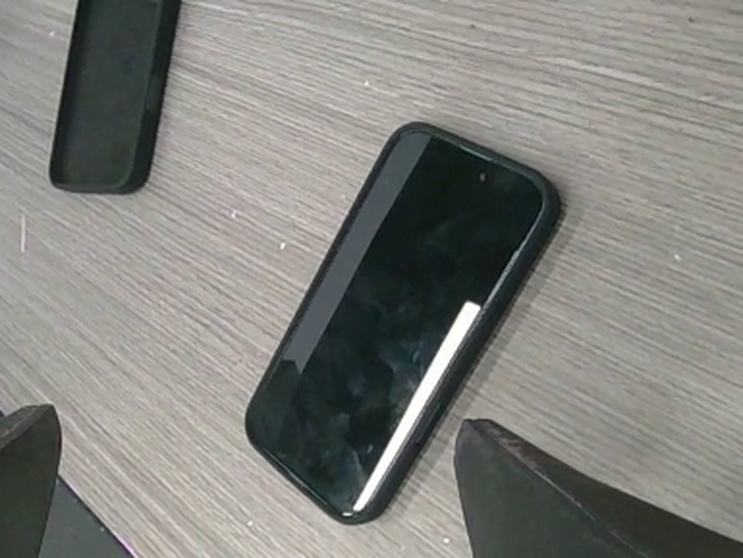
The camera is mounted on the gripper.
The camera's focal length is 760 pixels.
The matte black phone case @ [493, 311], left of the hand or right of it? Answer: right
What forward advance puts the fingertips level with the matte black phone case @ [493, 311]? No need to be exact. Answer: 10 cm
